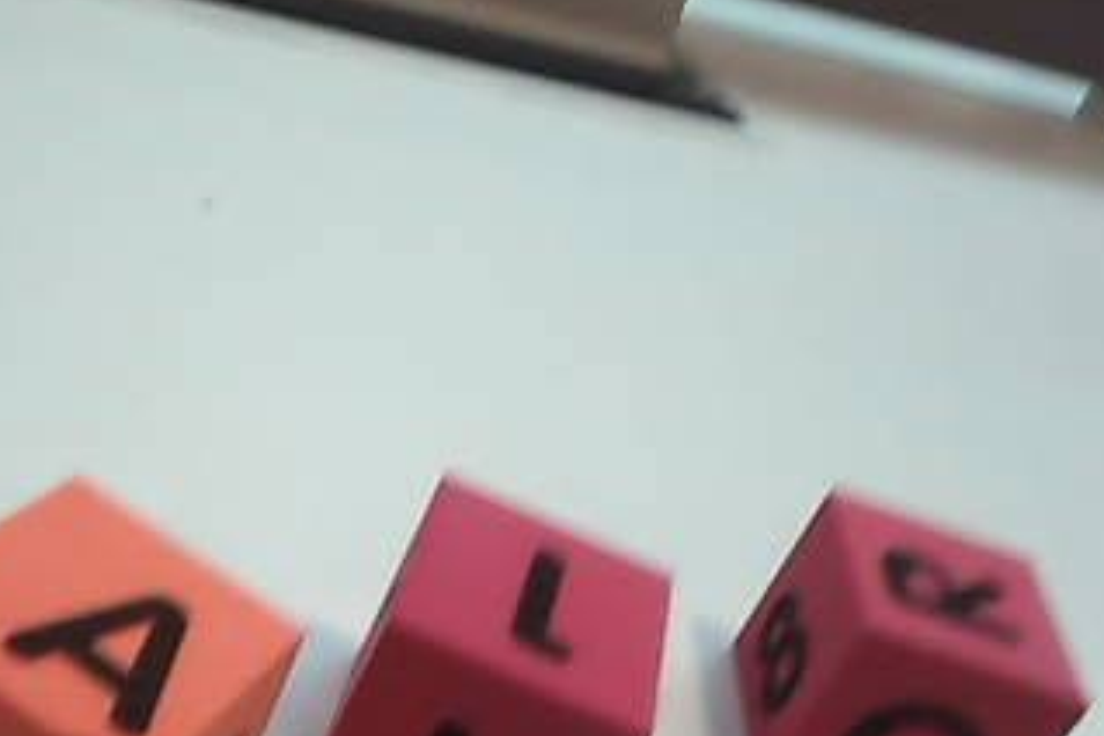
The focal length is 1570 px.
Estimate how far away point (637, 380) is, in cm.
48.3
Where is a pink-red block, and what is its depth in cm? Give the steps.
Position in the image: (900, 654)
Edge pixels: (752, 620), (1065, 735)
Size in the image = √((1065 - 752)² + (735 - 620)²) = 333 px
Real size ≈ 7.1 cm
Distance from the camera = focal length × real size / size in the image = 1570 × 7.1 / 333 = 33.5 cm
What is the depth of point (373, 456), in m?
0.405
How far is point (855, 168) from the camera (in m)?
0.712
